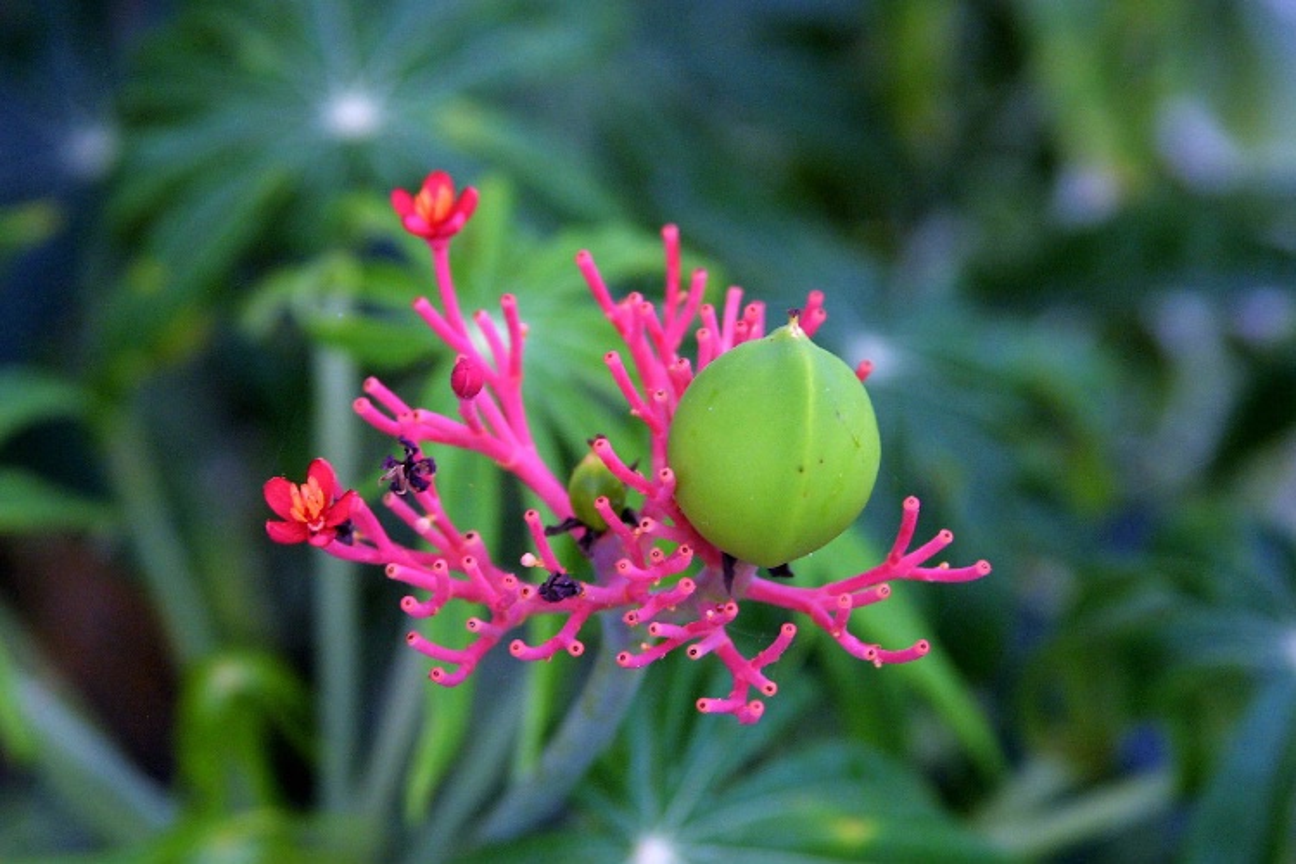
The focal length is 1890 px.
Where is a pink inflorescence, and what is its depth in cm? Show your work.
Position in the image: (624, 541)
Opposite edges: (370, 381), (904, 660)
Span in pixels = √((904 − 370)² + (660 − 381)²) = 602 px
True span ≈ 6.8 cm
Depth = focal length × true span / span in pixels = 1890 × 6.8 / 602 = 21.3 cm
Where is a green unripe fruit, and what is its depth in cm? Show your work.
Position in the image: (773, 448)
Opposite edges: (747, 560), (795, 318)
Span in pixels = √((795 − 747)² + (560 − 318)²) = 247 px
True span ≈ 2.6 cm
Depth = focal length × true span / span in pixels = 1890 × 2.6 / 247 = 19.9 cm
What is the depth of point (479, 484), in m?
0.29
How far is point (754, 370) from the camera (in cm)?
20.0
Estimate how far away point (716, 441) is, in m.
0.20
